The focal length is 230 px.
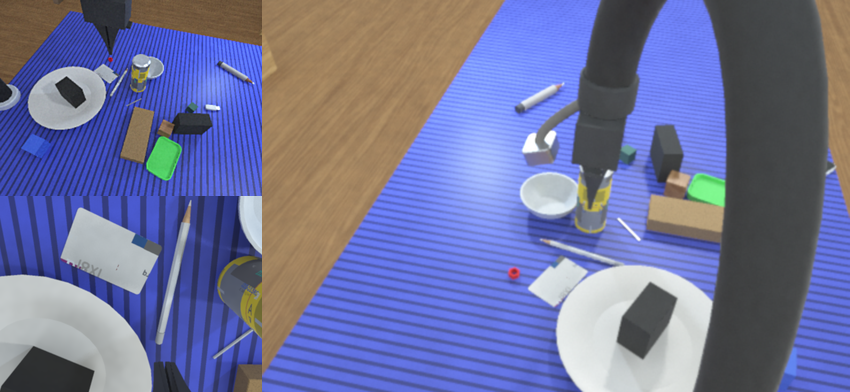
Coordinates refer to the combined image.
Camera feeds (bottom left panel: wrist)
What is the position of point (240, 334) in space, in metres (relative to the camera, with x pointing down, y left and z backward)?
(0.044, -0.118, -0.245)

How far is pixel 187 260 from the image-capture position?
0.221 metres

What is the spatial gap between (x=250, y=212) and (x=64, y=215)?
0.166 meters

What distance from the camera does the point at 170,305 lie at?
0.232 m

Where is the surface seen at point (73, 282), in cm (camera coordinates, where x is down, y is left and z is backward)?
(-1.1, 5.8, -23.1)

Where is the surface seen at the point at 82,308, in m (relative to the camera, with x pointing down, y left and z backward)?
(0.014, 0.049, -0.223)

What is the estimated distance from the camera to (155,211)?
0.681ft

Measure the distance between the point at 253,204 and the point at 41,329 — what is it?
23.9 cm

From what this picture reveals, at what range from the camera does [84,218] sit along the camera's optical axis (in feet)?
0.689

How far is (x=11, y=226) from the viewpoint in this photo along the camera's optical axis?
0.702ft

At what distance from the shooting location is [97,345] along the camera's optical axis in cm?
24.8

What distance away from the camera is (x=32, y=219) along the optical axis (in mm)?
212

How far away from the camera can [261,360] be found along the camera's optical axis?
0.255m

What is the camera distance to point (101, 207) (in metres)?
0.207
